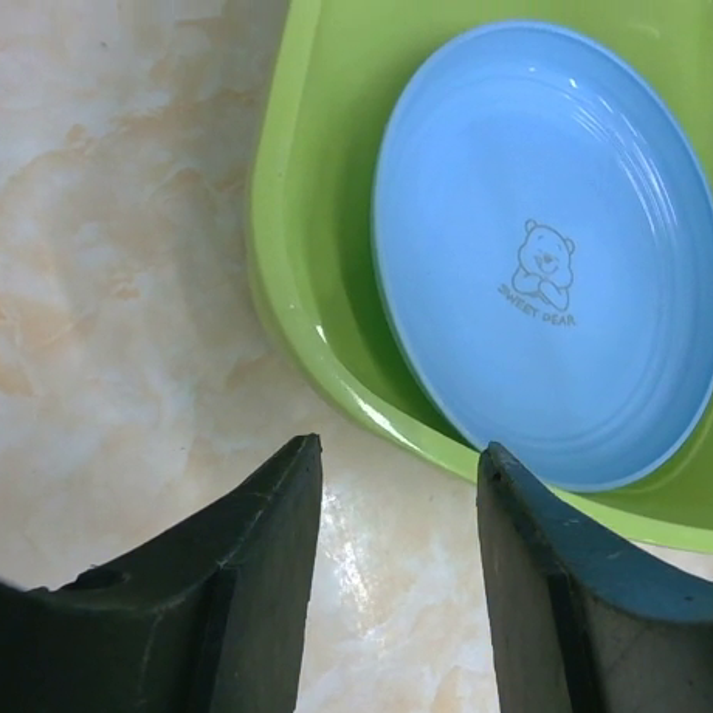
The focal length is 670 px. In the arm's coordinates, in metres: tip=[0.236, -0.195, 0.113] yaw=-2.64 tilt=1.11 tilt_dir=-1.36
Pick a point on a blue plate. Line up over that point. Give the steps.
Blue plate: at (547, 256)
Going straight down, the gripper lands at: (253, 466)
Error right in the image ≈ 0.127 m
Error up in the image ≈ 0.095 m
Image right, in the arm's axes = (cos(yaw), sin(yaw)) = (cos(-2.64), sin(-2.64)) = (-0.877, -0.481)
Image up, in the arm's axes = (-sin(yaw), cos(yaw)) = (0.481, -0.877)
Move = error right × image right + error up × image up = 0.127 × (-0.877, -0.481) + 0.095 × (0.481, -0.877) = (-0.066, -0.144) m
New position = tip + move = (0.236, -0.195) + (-0.066, -0.144) = (0.170, -0.339) m
Length of the move = √((-0.066)² + (-0.144)²) = 0.158 m
Lined up to begin with (within 0.02 m)? 0.158 ≥ 0.02, so no
